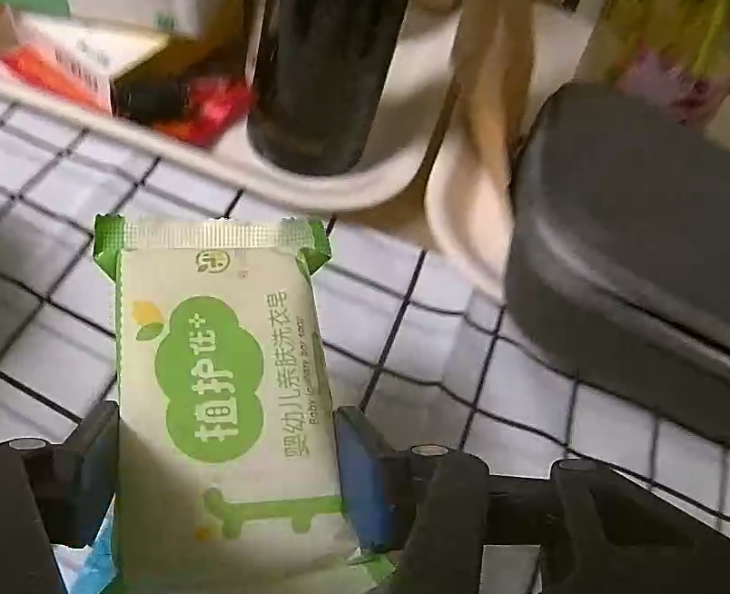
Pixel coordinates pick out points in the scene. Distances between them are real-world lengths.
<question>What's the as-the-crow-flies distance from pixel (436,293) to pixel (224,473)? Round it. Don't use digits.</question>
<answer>Eight inches</answer>
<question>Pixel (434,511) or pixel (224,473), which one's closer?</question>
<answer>Pixel (434,511)</answer>
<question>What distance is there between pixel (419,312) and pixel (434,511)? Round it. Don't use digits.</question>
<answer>Nine inches</answer>
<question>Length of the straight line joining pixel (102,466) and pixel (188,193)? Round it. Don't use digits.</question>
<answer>Nine inches</answer>
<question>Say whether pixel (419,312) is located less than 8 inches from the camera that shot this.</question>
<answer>No</answer>
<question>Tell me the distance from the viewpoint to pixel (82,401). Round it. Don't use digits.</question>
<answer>Ten inches</answer>
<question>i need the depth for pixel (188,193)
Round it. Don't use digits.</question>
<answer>Thirteen inches</answer>
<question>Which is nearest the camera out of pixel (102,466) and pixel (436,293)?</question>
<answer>Pixel (102,466)</answer>
